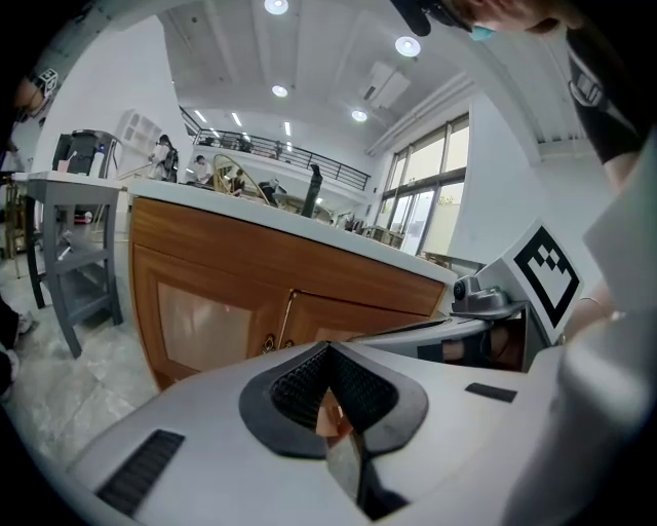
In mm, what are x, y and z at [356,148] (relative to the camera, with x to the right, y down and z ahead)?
(1200, -4654, 5277)

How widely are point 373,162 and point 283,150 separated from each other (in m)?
3.619

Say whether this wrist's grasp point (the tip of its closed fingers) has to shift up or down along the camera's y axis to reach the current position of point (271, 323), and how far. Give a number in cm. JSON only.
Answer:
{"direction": "down", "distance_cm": 3.4}

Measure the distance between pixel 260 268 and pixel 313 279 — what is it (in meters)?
0.073

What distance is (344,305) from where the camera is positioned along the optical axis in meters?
0.231

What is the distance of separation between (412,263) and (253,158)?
6.792 metres

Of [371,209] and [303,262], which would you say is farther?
[371,209]

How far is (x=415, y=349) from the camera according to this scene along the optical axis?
8.7cm

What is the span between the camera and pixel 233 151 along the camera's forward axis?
15.232ft

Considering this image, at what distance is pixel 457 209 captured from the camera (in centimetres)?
239.2

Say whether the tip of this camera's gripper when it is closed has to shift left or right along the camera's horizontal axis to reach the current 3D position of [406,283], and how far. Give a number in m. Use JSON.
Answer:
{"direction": "right", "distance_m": 0.125}

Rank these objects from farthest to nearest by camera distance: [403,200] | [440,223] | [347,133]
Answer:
[347,133] → [403,200] → [440,223]

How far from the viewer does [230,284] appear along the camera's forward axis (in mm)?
193

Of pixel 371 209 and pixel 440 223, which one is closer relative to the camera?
pixel 440 223

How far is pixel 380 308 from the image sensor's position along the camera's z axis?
24.6cm

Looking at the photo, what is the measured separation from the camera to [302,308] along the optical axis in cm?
22.0

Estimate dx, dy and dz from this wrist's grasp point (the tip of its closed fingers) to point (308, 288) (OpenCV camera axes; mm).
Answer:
(-33, -21, 104)

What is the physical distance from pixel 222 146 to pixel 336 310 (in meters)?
7.929

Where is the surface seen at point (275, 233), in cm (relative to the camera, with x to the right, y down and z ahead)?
(-6.4, -3.9, 18.8)

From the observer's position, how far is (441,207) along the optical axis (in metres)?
2.773

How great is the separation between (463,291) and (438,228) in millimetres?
3561

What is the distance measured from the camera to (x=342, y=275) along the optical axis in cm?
21.8

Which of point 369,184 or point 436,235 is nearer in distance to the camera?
point 436,235

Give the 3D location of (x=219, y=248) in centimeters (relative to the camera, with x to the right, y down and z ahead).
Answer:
(-14.1, -2.2, 17.9)

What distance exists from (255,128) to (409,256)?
7.777 meters

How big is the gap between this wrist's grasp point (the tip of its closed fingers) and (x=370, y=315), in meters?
0.153

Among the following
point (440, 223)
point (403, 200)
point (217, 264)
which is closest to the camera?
point (217, 264)
